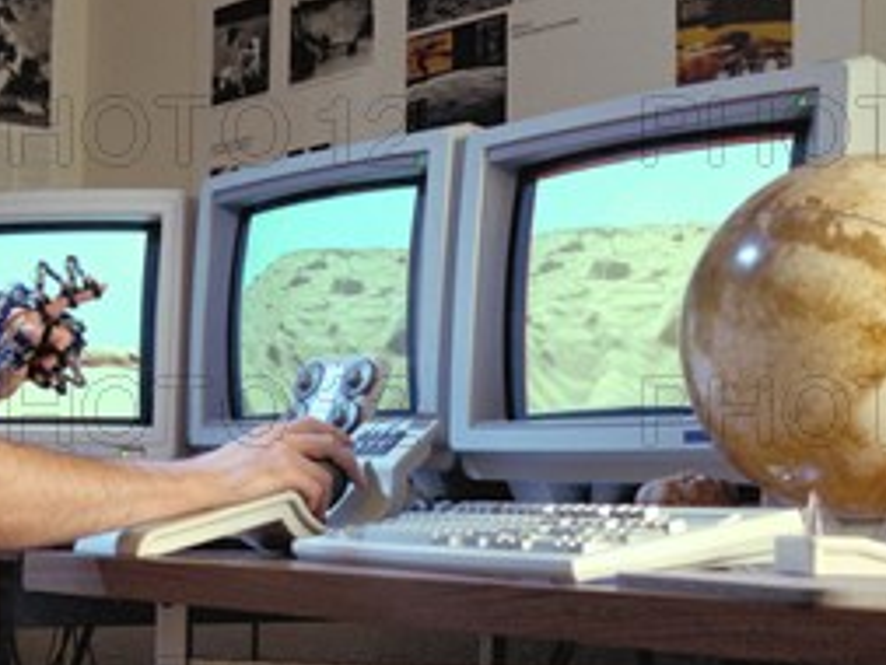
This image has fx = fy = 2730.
1. Camera-to-computer keyboard at 558,540 range?
2.19m.
2. Depth estimate for the crt monitor at 632,260, please.
3.02m.
3. Can you estimate how wide the crt monitor at 632,260 actually is?
0.47m.
4. The computer keyboard at 558,540 is how far from the crt monitor at 632,260?
0.90m.
